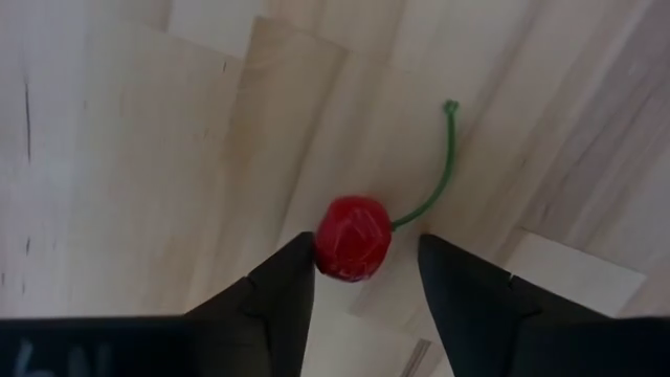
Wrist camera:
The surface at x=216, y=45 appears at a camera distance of 94 millimetres.
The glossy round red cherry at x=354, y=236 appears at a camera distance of 89 millimetres.
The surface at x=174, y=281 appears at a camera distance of 122 millimetres.
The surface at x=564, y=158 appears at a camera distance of 95 millimetres.
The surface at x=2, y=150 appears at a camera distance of 111 millimetres.
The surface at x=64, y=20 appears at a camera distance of 96 millimetres.
